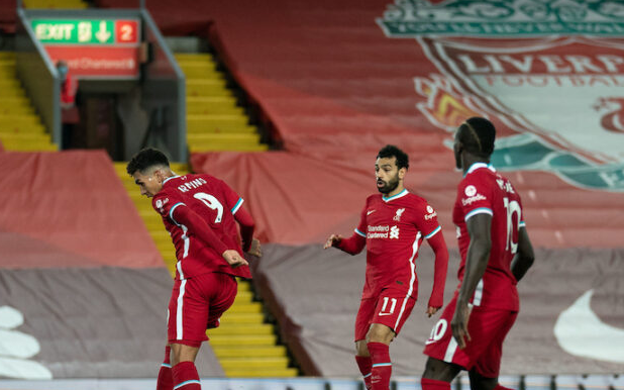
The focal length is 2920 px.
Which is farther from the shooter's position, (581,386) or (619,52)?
(619,52)

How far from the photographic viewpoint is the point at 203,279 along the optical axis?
17.7 m

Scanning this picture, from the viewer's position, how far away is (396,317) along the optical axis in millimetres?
20913

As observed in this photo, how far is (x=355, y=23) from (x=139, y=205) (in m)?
7.17

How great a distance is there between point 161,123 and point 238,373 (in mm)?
9124

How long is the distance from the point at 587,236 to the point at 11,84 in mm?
9762

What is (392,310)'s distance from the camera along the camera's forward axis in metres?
20.9

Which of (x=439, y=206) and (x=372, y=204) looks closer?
(x=372, y=204)

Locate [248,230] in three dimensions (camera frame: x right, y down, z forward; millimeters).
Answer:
(-403, 229, 18652)

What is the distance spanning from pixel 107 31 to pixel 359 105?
4023mm

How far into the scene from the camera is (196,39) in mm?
47285

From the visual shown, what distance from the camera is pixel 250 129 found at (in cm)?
4393

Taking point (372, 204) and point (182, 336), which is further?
point (372, 204)

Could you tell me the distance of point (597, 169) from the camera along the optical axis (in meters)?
43.2

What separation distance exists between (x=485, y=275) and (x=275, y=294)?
22.5m

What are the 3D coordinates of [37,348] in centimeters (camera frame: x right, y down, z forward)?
(-317, 177, 3373)

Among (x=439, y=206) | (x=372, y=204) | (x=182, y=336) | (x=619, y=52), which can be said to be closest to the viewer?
(x=182, y=336)

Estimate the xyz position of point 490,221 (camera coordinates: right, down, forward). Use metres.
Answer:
(0.81, 0.12, 13.36)

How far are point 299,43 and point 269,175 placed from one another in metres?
6.00

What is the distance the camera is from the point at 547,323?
3684cm

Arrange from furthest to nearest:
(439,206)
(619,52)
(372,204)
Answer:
(619,52)
(439,206)
(372,204)

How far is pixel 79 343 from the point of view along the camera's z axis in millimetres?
34184

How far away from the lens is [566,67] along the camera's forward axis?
46.9 metres
